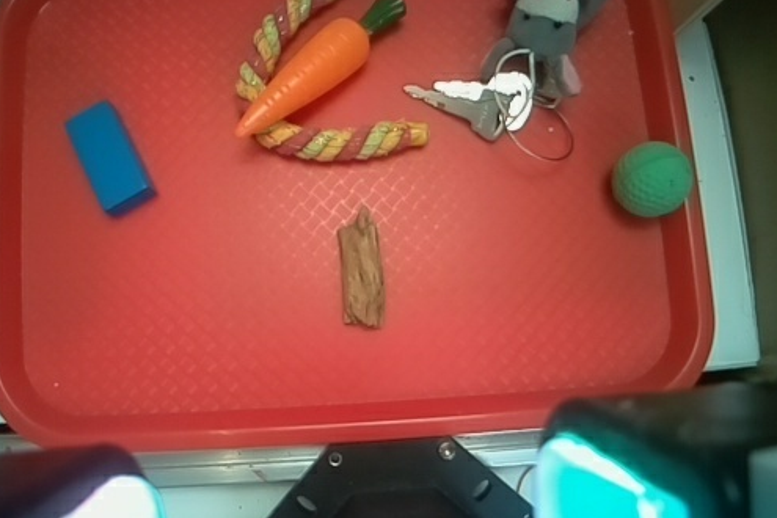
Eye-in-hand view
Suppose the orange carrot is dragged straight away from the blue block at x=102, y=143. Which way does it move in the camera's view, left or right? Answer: Right
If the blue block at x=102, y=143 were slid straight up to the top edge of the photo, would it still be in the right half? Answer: No
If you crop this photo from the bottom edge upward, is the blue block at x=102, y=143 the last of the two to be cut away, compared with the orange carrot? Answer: No
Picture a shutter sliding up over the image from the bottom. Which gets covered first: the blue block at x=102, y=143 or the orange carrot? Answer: The blue block
